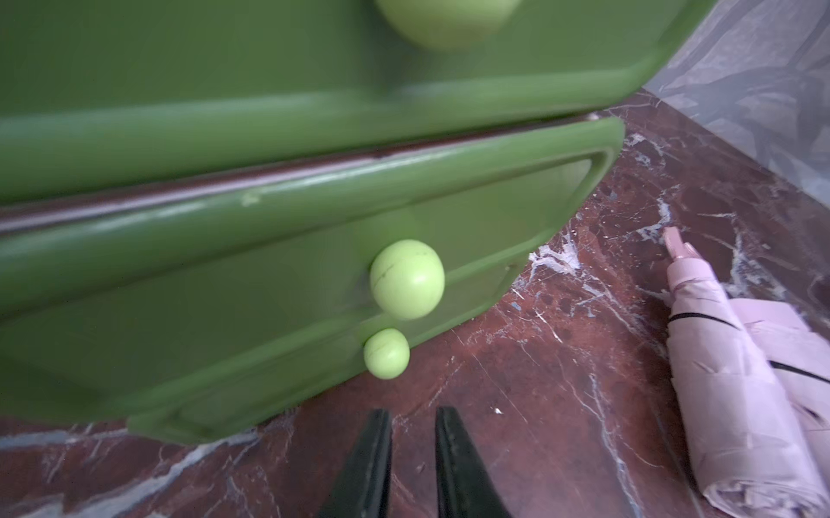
> Advance the TCP 2 cm along its approach direction: would it remain short of the lowest knob?
Yes
